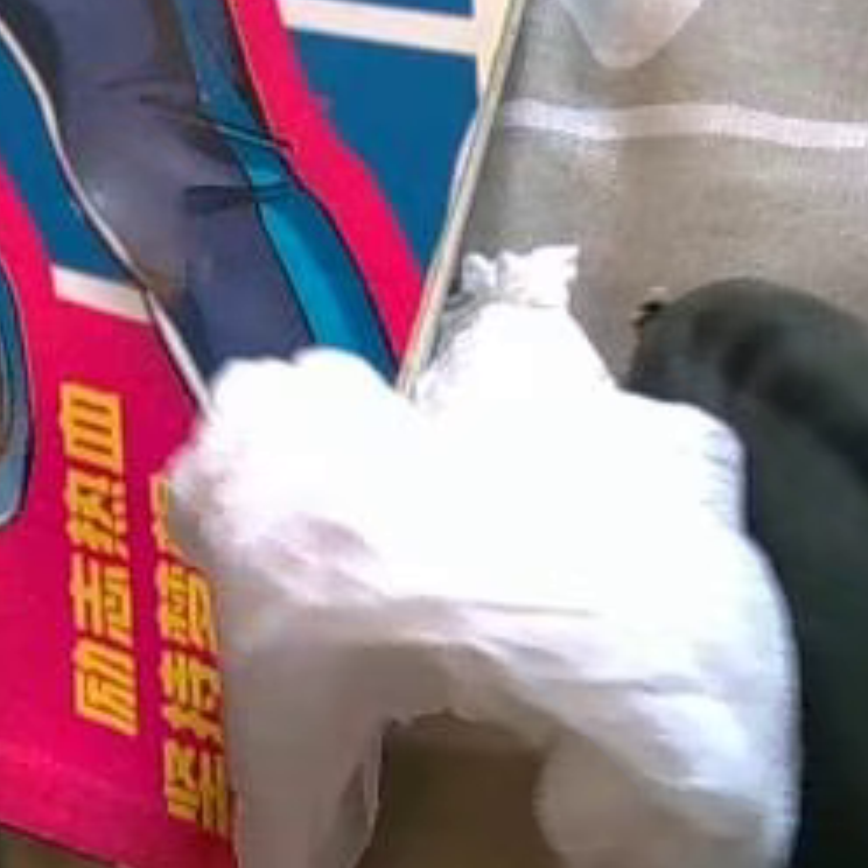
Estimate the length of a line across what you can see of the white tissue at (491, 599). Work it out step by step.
True size ≈ 3.4 cm
Endpoints: (222, 646), (760, 553)
Size in the image = √((760 − 222)² + (646 − 553)²) = 546 px
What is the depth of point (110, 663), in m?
0.118
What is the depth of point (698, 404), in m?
0.098
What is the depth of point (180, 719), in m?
0.116
